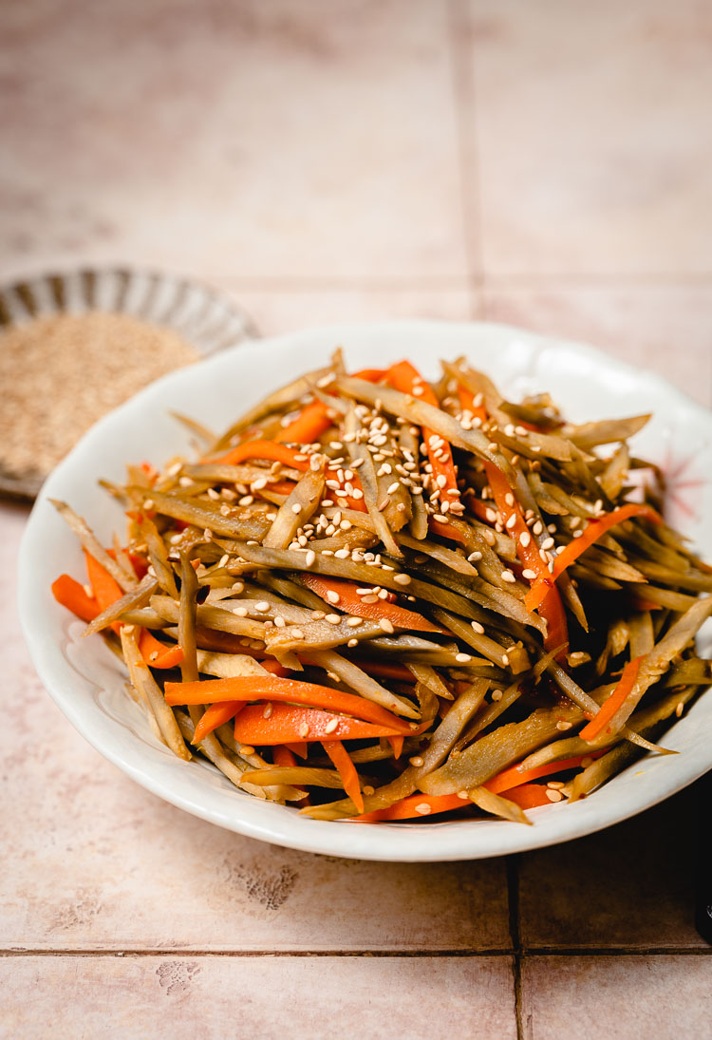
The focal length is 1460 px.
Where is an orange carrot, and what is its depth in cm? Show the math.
Location: (282, 693)
Edge pixels: (167, 683), (408, 725)
Size in the image = √((408 − 167)² + (725 − 683)²) = 245 px
Physical size ≈ 5.7 cm
Distance = focal length × physical size / size in the image = 1460 × 5.7 / 245 = 34.0 cm
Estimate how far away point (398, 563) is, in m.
0.35
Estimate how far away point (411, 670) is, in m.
0.35
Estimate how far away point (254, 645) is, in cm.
34.9
